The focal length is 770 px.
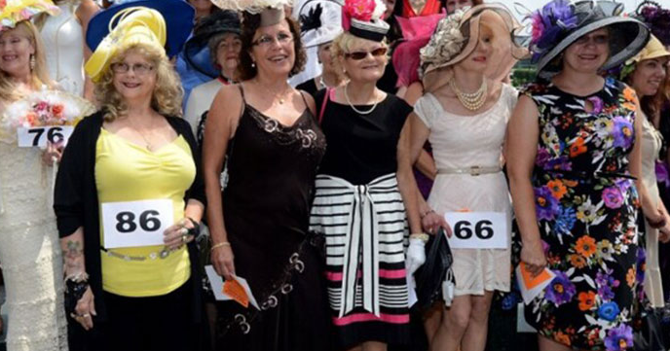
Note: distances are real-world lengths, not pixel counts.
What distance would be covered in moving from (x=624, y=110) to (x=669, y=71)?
3.45 ft

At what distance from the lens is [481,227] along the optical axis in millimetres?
3578

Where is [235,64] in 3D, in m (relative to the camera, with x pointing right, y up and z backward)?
(-0.51, 0.57, -3.94)

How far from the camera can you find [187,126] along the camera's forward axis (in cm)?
313

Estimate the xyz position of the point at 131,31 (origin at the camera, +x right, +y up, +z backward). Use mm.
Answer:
(-790, 563, -2952)

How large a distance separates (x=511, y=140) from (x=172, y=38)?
74.0 inches

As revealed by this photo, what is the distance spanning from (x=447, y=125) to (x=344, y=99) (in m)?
0.53

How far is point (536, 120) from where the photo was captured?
352 centimetres

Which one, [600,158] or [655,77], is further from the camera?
[655,77]

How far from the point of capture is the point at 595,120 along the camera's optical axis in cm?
349

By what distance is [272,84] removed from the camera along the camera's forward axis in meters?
3.22

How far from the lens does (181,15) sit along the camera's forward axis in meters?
4.07

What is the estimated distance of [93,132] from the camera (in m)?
2.87

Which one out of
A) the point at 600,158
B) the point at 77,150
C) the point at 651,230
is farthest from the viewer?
the point at 651,230

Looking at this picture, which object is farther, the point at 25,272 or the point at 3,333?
the point at 3,333

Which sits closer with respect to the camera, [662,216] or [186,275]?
[186,275]

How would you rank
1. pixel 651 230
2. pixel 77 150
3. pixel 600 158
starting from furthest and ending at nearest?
pixel 651 230 → pixel 600 158 → pixel 77 150

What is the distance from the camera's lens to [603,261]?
3.52m

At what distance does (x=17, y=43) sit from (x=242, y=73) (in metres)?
1.14

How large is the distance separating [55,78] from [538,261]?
281cm

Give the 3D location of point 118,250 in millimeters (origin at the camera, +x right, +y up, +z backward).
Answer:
(-826, -286, -2870)

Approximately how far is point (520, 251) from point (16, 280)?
7.78 ft

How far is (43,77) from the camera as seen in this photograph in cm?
370
